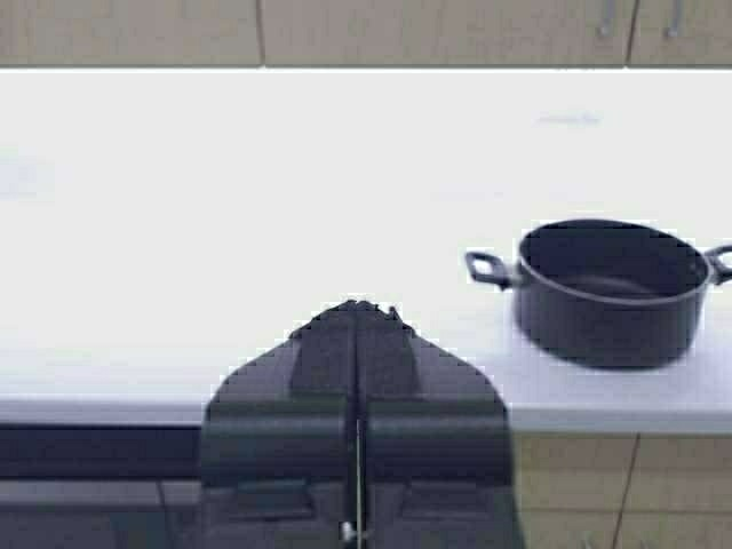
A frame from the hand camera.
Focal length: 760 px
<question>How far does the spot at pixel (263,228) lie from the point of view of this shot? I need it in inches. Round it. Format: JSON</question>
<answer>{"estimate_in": 47}</answer>
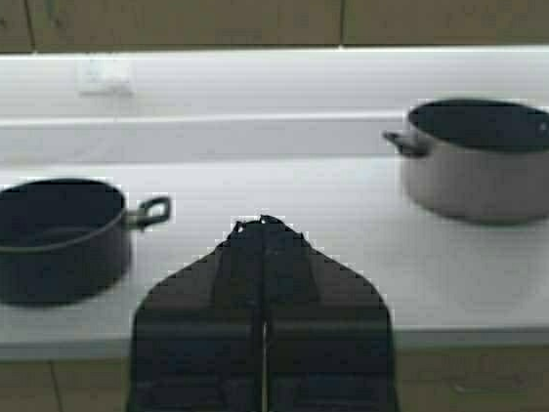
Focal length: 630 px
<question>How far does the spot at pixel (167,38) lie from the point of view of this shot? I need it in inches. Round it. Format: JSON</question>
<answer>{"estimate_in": 33}</answer>
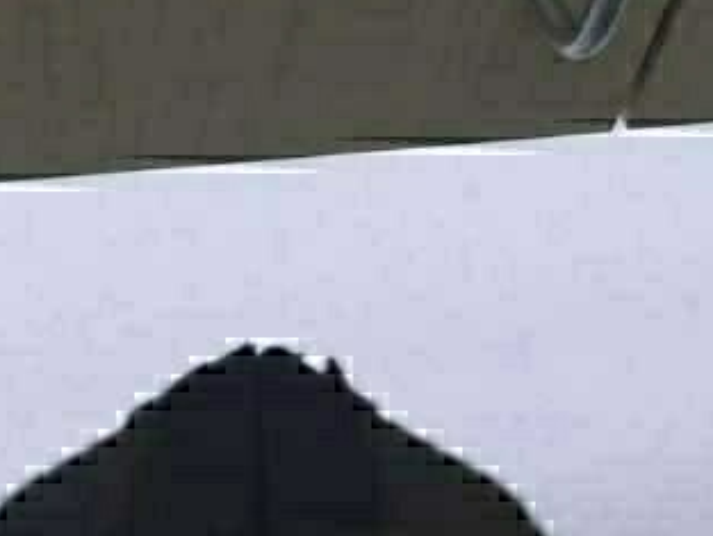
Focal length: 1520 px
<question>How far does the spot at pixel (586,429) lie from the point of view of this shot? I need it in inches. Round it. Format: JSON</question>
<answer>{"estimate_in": 28}</answer>
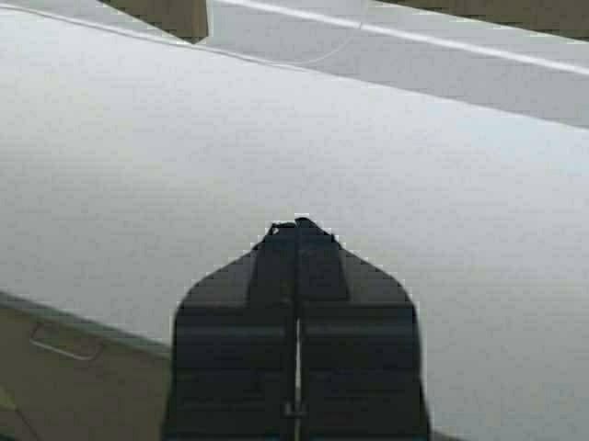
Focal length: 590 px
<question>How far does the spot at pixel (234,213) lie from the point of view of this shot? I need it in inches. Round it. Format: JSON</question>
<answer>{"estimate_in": 28}</answer>
